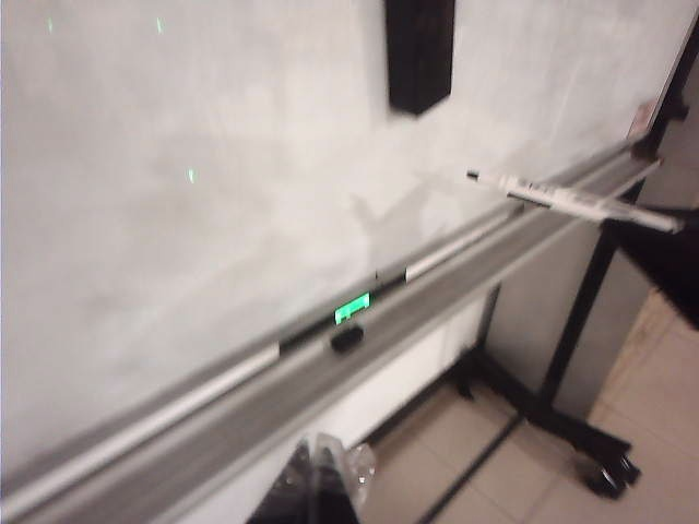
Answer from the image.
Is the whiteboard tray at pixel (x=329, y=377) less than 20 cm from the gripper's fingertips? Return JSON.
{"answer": false}

